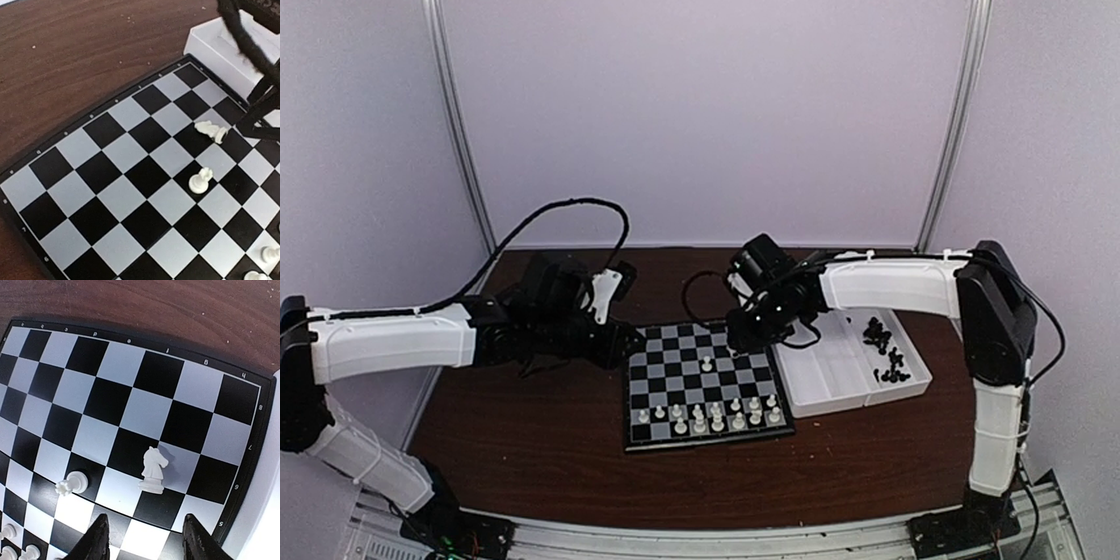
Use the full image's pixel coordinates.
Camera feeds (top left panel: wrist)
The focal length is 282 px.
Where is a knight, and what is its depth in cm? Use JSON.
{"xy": [212, 132], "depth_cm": 28.8}
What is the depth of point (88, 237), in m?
0.220
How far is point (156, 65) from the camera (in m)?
0.338
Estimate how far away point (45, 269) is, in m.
0.200
